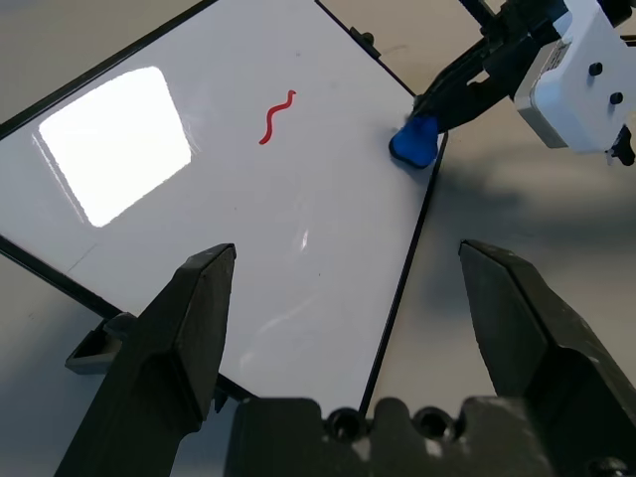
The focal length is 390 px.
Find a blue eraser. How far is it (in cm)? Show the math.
Position in the image: (413, 144)
Endpoints: (413, 117), (413, 166)
Span in the image = 166 - 117 = 49 px
Real span ≈ 3.7 cm
Distance from the camera = focal length * real span / span in the image = 390 * 3.7 / 49 = 29.4 cm
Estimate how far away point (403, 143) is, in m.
0.30
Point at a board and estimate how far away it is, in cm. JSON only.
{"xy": [146, 169], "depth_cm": 18.7}
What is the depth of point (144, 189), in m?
0.18
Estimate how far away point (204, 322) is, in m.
0.09
